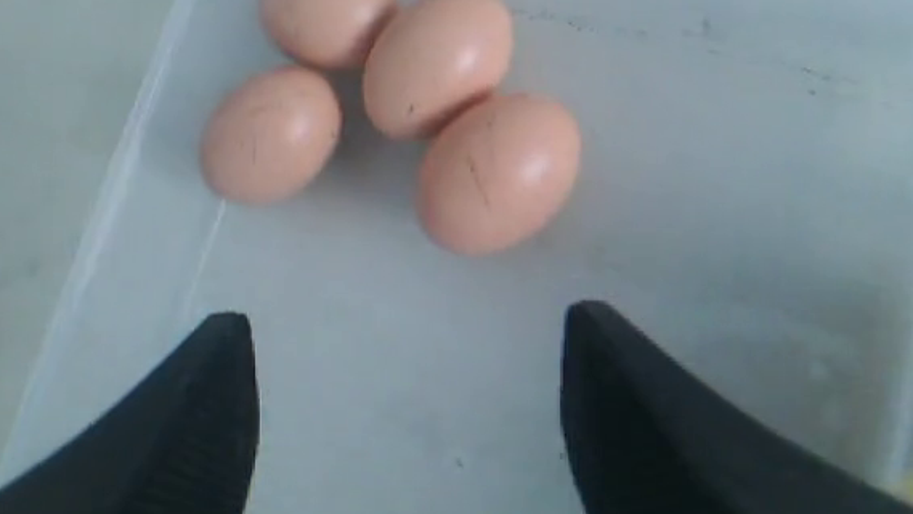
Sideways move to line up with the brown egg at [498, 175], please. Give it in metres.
Best guess: 0.029m right.
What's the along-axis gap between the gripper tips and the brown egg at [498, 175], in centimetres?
11.0cm ahead.
